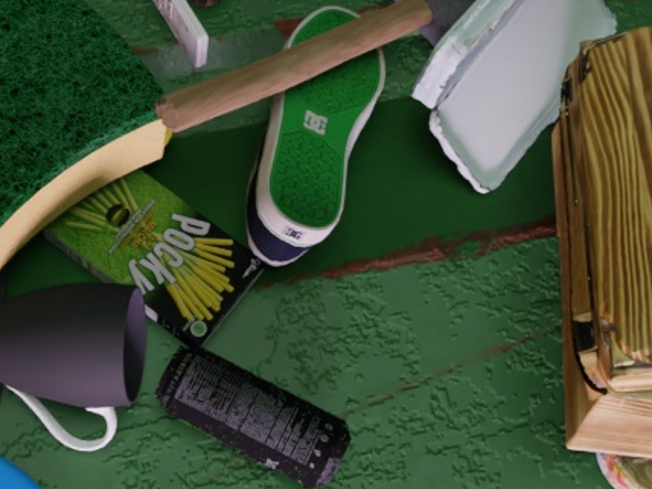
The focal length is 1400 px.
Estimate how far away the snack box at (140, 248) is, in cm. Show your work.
Edges: (84, 199), (232, 310)
Real size ≈ 13.8 cm
Size in pixels = √((232 − 84)² + (310 − 199)²) = 185 px
Depth = focal length × real size / size in pixels = 1400 × 13.8 / 185 = 104.4 cm
